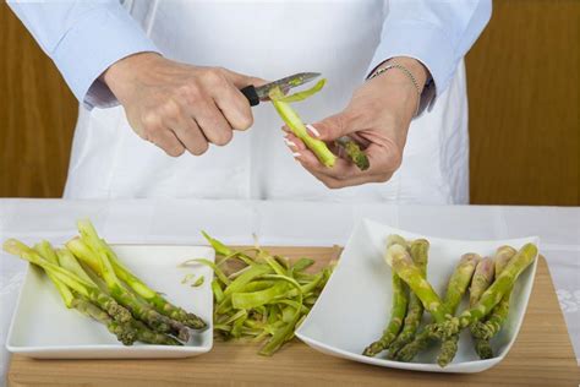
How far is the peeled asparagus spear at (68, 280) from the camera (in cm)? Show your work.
Edges: (7, 239), (132, 318)
Real size ≈ 16.0 cm
Size in the image = √((132 - 7)² + (318 - 239)²) = 148 px
Focal length ≈ 1730 px
Depth = focal length · real size / size in the image = 1730 · 16.0 / 148 = 187.0 cm
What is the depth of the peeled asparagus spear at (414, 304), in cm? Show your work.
Edges: (418, 238), (395, 357)
Real size ≈ 13.0 cm
Size in the image = √((418 - 395)² + (357 - 238)²) = 121 px
Depth = focal length · real size / size in the image = 1730 · 13.0 / 121 = 185.9 cm
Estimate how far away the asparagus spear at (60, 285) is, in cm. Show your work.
Edges: (41, 241), (70, 308)
Real size ≈ 8.0 cm
Size in the image = √((70 - 41)² + (308 - 241)²) = 73 px
Depth = focal length · real size / size in the image = 1730 · 8.0 / 73 = 189.6 cm
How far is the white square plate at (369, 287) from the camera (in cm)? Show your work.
Edges: (323, 289), (525, 309)
Real size ≈ 22.3 cm
Size in the image = √((525 - 323)² + (309 - 289)²) = 203 px
Depth = focal length · real size / size in the image = 1730 · 22.3 / 203 = 190.0 cm
